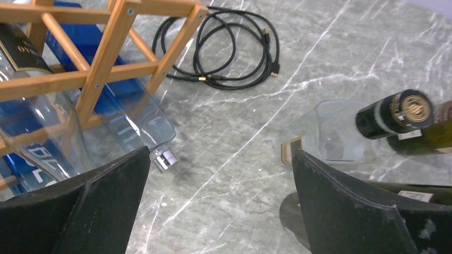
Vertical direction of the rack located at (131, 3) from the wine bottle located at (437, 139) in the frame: up
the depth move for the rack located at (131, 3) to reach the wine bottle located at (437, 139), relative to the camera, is farther
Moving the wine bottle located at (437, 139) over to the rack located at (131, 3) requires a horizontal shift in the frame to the left.
